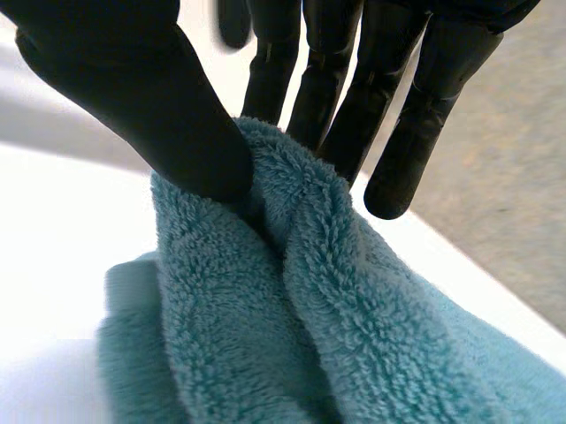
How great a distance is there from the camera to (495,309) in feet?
1.595

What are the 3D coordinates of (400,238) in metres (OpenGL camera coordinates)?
(0.192, -0.046, -0.556)

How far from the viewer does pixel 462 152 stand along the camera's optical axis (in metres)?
0.665

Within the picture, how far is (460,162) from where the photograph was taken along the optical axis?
2.179 ft

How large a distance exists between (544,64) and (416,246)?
379 mm

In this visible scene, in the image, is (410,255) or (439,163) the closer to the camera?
(410,255)

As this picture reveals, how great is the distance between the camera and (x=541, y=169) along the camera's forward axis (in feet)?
1.838

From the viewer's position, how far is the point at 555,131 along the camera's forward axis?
0.554 m

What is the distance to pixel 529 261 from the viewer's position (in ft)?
1.812

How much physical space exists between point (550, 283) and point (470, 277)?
4.60 inches

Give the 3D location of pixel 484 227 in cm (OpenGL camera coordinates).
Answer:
(36.1, -3.3, -61.2)

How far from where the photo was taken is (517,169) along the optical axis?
58.7cm

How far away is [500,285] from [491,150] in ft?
0.787

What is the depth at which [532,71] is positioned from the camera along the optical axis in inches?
23.36

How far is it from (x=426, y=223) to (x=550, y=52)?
13.84 inches
